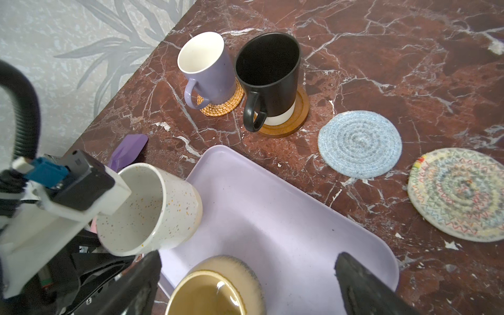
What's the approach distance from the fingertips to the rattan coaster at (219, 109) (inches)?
12.0
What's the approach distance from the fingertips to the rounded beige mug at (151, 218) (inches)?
5.5
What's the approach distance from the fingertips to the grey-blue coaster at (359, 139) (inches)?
7.4
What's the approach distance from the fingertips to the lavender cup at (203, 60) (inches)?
13.3
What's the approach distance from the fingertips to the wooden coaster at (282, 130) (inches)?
8.9
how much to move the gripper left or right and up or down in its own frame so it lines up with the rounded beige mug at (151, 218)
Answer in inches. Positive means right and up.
(-5.4, -4.2)
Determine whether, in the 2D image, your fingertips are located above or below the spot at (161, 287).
Above.
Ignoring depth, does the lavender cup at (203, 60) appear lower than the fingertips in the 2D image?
No.
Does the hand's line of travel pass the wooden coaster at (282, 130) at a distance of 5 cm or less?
No.
